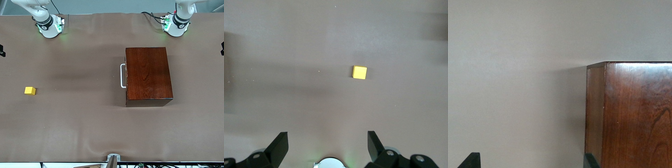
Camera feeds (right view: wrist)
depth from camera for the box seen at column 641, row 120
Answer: 43.9 cm or so.
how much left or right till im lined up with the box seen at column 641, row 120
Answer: I'd say 25.8 cm right.
